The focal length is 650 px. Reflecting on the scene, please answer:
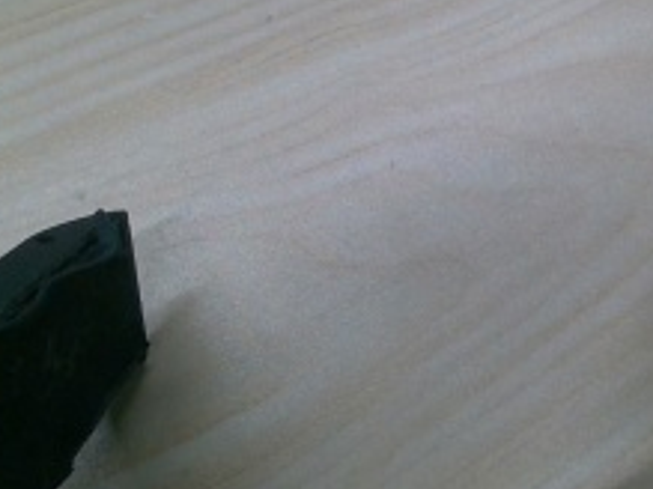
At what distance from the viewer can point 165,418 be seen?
99mm

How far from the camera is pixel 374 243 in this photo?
0.349 feet

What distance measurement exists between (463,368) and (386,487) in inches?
0.80

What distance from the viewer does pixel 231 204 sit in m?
0.112

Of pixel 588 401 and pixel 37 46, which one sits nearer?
pixel 588 401

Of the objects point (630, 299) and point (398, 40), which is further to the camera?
point (398, 40)

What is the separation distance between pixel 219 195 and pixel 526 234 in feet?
0.171

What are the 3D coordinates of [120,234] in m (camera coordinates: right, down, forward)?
(-0.025, -0.001, 0.084)

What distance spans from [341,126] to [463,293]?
3.7 cm

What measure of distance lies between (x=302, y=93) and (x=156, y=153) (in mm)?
28

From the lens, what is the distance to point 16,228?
4.48 inches

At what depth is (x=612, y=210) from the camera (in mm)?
105

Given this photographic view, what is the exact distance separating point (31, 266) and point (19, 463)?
0.020 meters

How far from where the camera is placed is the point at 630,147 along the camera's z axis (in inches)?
4.27

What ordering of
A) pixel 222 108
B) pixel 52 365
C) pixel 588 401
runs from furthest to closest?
pixel 222 108, pixel 588 401, pixel 52 365

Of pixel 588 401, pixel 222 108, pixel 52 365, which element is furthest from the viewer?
pixel 222 108

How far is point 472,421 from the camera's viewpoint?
9.4cm

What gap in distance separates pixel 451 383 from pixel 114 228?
5.2cm

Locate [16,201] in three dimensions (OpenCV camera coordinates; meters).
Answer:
(-0.052, -0.008, 0.116)

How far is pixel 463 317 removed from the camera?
10.0 cm

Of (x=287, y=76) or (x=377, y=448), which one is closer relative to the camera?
(x=377, y=448)

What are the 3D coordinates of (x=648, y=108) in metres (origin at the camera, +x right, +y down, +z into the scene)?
(0.059, -0.025, 0.111)

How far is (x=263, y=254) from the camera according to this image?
0.353 ft
